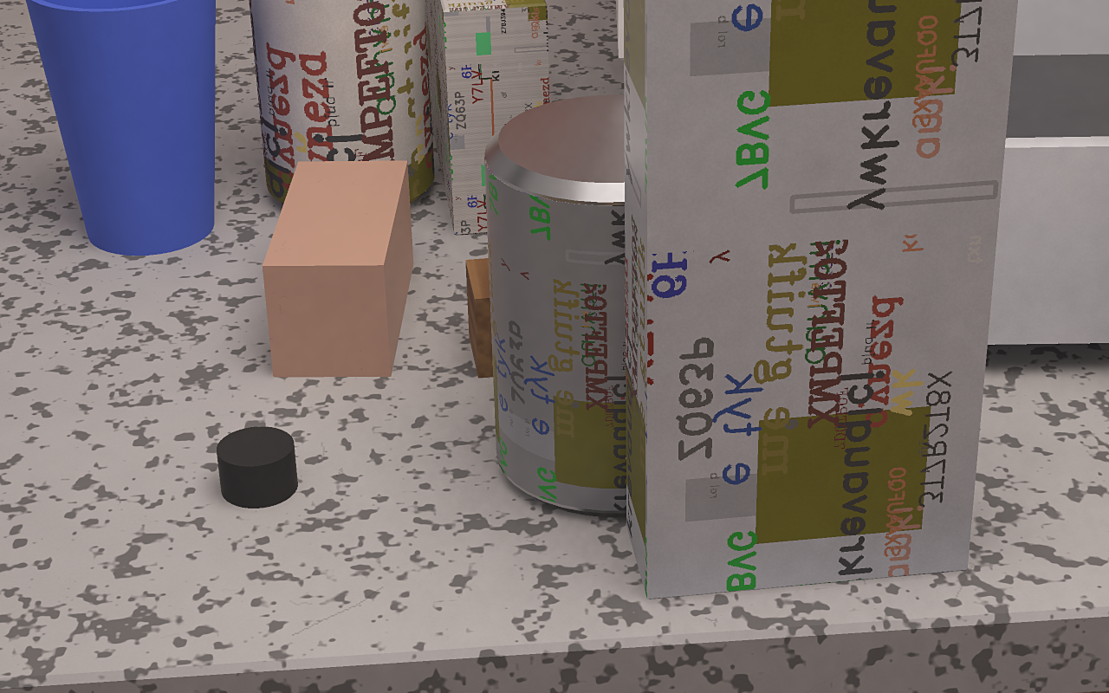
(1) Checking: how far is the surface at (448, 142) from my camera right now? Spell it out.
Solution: seventy-nine centimetres
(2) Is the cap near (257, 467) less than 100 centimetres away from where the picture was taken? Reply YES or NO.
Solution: YES
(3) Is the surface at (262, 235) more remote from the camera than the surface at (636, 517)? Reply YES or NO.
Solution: YES
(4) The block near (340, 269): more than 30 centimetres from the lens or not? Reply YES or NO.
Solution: YES
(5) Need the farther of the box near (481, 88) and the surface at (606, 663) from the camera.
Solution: the box near (481, 88)
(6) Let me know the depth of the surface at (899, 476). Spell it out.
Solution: fifty-eight centimetres
